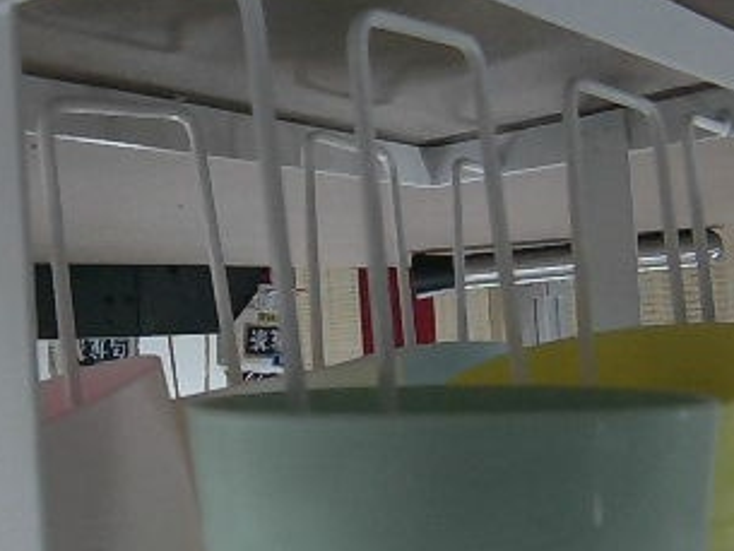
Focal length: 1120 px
Prompt: Which of these two is further from the camera: point (552,85), point (374,540)?
Response: Point (552,85).

Prompt: point (484,544) further than 6 centimeters from cam
Response: Yes.

Prompt: What's the distance from my viewpoint to point (622,179)? (in cm)
Response: 35.1 centimeters.

